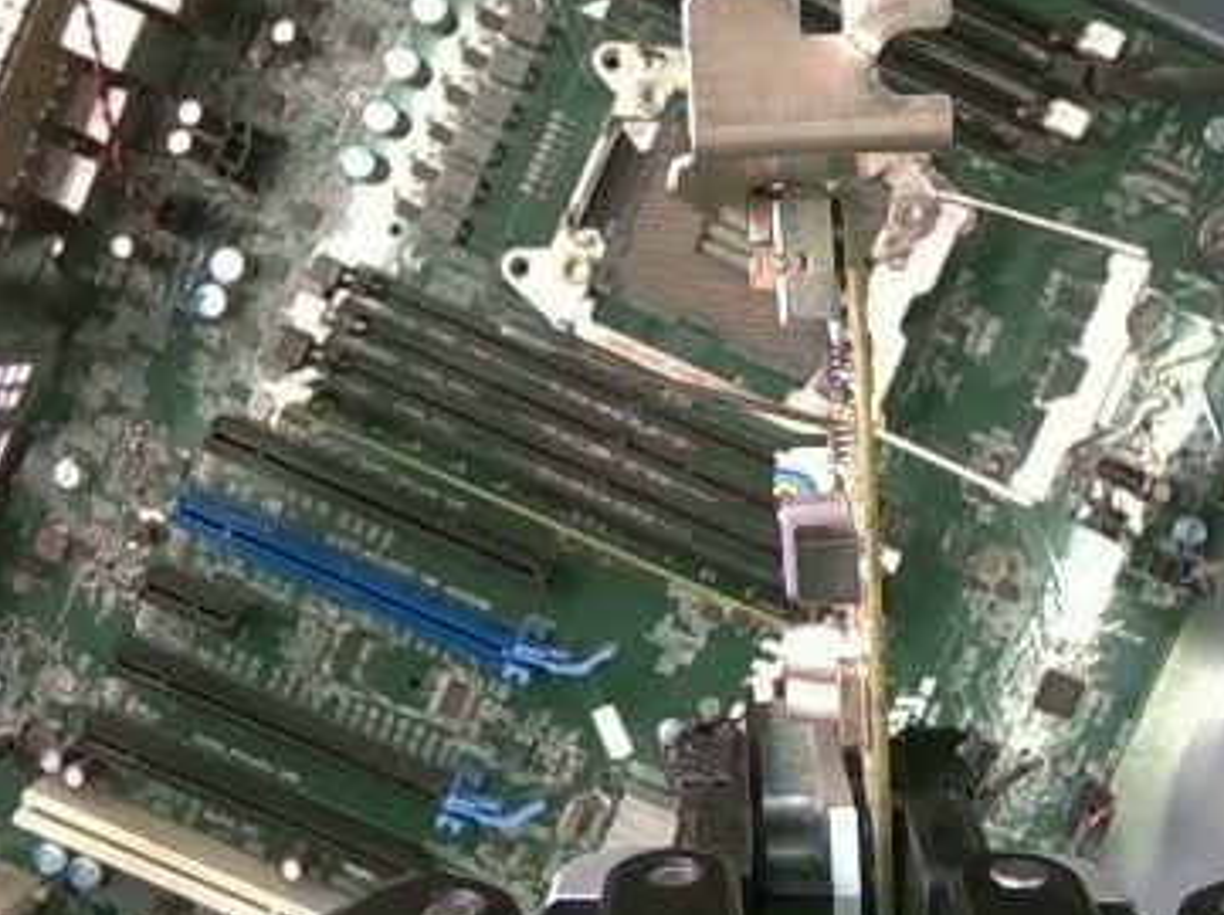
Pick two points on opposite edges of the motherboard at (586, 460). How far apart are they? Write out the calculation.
Actual size ~ 29.3 cm
Opposite edges: (66, 238), (1145, 699)
Apparent size = sqrt((1145 - 66)**2 + (699 - 238)**2) = 1173 px
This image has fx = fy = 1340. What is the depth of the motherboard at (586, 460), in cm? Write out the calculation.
Distance from the camera = focal length * actual size / apparent size = 1340 * 29.3 / 1173 = 33.5 cm
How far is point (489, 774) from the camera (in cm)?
33.7
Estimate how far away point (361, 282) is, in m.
0.321
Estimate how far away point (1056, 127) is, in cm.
31.6
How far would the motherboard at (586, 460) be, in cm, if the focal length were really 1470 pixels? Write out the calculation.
Distance from the camera = focal length * actual size / apparent size = 1470 * 29.3 / 1173 = 36.7 cm
